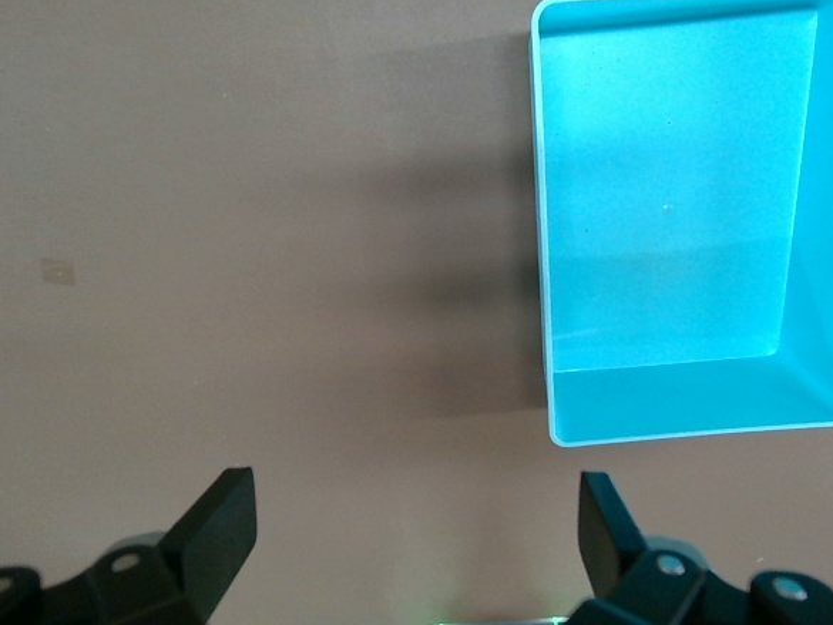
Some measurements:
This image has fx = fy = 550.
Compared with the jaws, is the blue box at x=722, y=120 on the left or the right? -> right
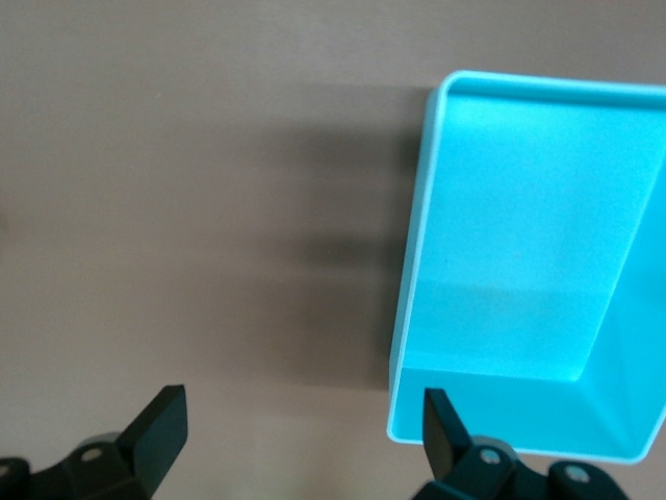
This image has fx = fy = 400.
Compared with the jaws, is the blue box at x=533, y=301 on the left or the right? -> right
